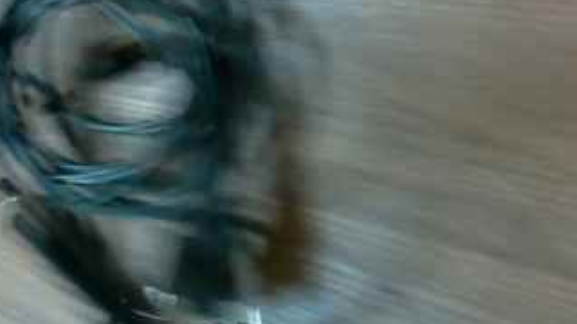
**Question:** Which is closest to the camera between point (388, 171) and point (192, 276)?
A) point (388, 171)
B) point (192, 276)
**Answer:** A

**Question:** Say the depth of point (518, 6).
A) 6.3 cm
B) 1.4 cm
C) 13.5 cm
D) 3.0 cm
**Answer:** C

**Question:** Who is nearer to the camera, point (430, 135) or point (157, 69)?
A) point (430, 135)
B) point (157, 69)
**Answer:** A

